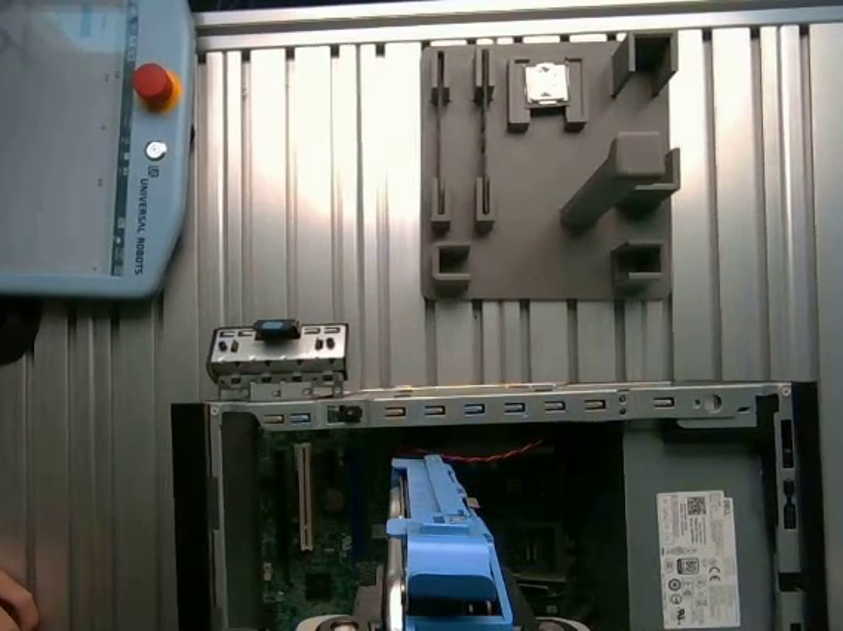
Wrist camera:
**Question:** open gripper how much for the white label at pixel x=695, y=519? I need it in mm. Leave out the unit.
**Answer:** 42

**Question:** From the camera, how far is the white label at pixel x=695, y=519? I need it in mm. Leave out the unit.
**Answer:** 331

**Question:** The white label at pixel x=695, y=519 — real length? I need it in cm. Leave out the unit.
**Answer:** 7.6

